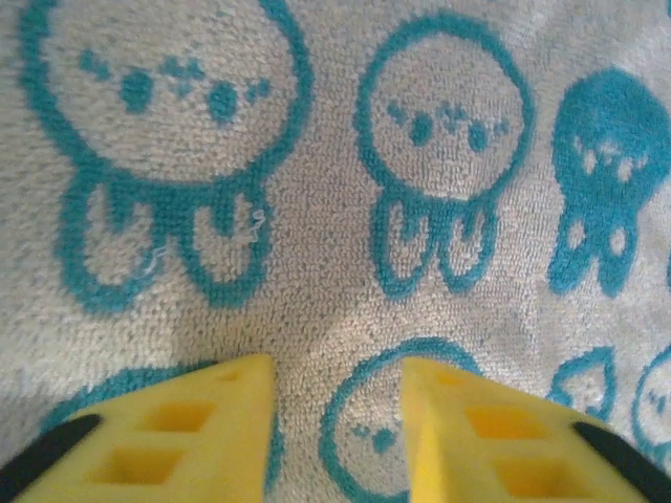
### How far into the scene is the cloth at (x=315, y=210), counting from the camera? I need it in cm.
Depth: 9.7 cm.

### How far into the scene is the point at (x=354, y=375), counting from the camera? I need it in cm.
Depth: 10.8 cm.

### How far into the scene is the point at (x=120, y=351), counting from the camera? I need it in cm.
Depth: 8.6 cm.

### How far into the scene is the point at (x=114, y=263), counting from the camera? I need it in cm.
Depth: 8.3 cm.

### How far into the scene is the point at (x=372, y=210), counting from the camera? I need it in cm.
Depth: 10.3 cm.

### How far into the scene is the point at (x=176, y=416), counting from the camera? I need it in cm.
Depth: 7.2 cm.

